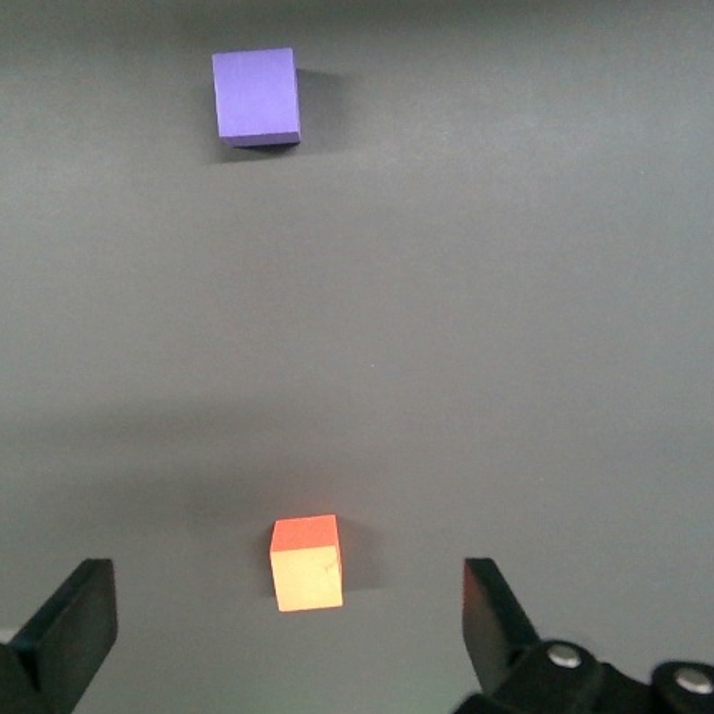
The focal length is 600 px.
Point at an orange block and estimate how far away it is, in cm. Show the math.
Location: (308, 564)
Edge pixels: (301, 518), (310, 611)
Span in pixels = sqrt((310 - 301)**2 + (611 - 518)**2) = 93 px
True span ~ 8.5 cm
Distance = focal length * true span / span in pixels = 600 * 8.5 / 93 = 54.8 cm
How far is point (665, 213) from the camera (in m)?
0.513
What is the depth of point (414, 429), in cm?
56.1
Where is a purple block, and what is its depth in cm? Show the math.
Location: (258, 95)
Edge pixels: (214, 102), (298, 95)
Span in pixels = sqrt((298 - 214)**2 + (102 - 95)**2) = 84 px
True span ~ 6.3 cm
Distance = focal length * true span / span in pixels = 600 * 6.3 / 84 = 45.0 cm
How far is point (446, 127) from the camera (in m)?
0.502
